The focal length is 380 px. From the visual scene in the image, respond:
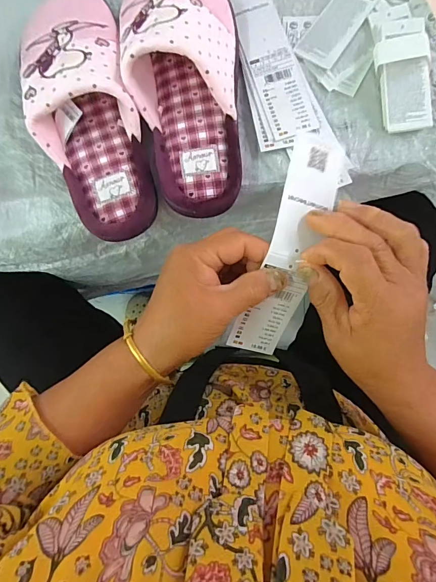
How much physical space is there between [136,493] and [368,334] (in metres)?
0.174

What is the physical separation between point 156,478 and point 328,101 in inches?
14.06

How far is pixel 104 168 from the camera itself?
0.352 m

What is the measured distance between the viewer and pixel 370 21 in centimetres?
35.7

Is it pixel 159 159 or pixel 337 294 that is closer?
pixel 337 294

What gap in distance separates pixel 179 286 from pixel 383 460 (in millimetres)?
179

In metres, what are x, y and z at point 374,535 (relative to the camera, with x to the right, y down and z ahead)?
(0.081, 0.125, 0.189)

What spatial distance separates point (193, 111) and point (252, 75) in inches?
2.83

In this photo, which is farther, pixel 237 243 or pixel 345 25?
pixel 345 25

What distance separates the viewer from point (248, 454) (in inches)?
9.44

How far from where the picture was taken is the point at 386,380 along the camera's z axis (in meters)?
0.259

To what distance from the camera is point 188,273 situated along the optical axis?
0.900 feet

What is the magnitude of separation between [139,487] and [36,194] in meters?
0.301

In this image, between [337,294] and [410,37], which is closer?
[337,294]

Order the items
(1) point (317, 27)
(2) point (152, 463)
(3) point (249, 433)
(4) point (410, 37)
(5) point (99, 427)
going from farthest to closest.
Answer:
(1) point (317, 27), (4) point (410, 37), (5) point (99, 427), (3) point (249, 433), (2) point (152, 463)

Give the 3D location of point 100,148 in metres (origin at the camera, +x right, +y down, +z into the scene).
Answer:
(-0.108, -0.132, 0.355)

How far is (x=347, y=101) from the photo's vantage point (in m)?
0.362

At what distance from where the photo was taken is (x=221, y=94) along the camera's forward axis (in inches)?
13.05

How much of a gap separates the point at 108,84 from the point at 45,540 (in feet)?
1.051

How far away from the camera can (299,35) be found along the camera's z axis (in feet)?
1.216

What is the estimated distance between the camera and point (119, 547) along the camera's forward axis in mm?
181

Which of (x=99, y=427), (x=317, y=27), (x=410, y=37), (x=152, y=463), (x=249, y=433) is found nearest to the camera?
(x=152, y=463)

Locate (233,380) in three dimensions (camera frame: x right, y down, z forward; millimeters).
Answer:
(14, 80, 334)
